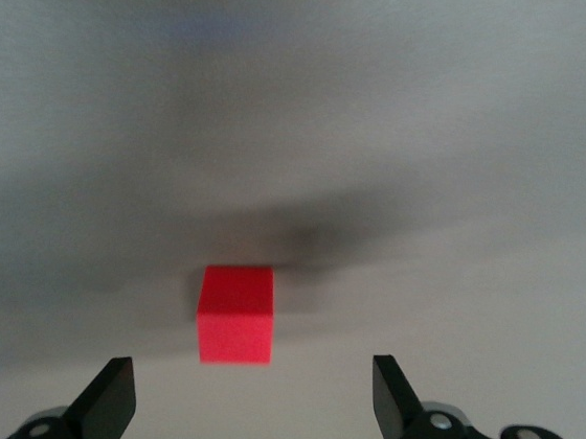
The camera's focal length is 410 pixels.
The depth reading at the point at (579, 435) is 31.6 centimeters.
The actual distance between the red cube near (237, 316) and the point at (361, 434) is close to 18.2 centimeters.
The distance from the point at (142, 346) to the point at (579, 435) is 33.0 centimeters.
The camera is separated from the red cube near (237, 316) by 19.0 centimeters.
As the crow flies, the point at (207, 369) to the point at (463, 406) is 18.1 centimeters.
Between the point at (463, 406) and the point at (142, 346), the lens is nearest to the point at (142, 346).
